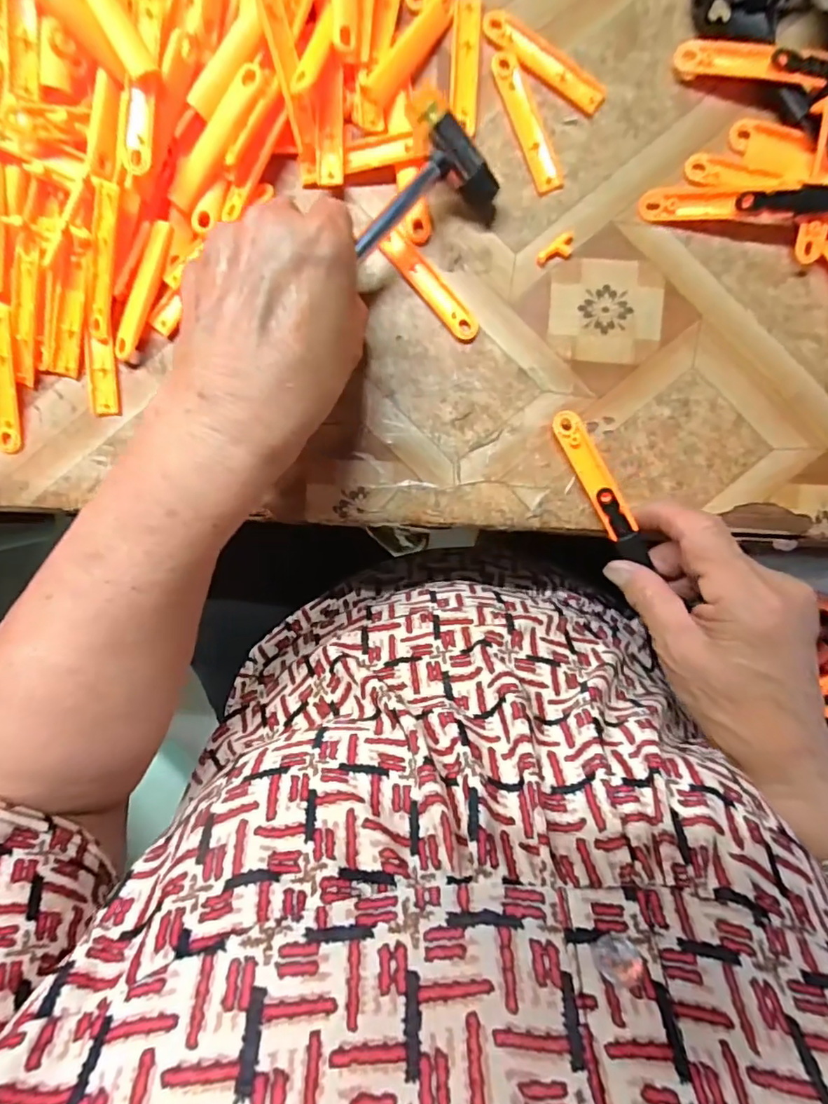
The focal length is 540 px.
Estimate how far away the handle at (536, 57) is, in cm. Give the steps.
Endpoints: (483, 17), (601, 105)
Physical size ≈ 8.0 cm
Size in the image = sqrt((601 - 483)^2 + (105 - 17)^2) = 147 px
Depth = focal length * physical size / size in the image = 540 * 8.0 / 147 = 29.4 cm
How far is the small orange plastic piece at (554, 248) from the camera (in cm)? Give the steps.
Endpoints: (537, 265), (573, 234)
Physical size ≈ 2.6 cm
Size in the image = sqrt((573 - 537)^2 + (265 - 234)^2) = 48 px
Depth = focal length * physical size / size in the image = 540 * 2.6 / 48 = 29.2 cm
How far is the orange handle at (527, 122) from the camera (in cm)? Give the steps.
Endpoints: (497, 51), (552, 192)
Physical size ≈ 8.3 cm
Size in the image = sqrt((552 - 497)^2 + (192 - 51)^2) = 151 px
Depth = focal length * physical size / size in the image = 540 * 8.3 / 151 = 29.7 cm
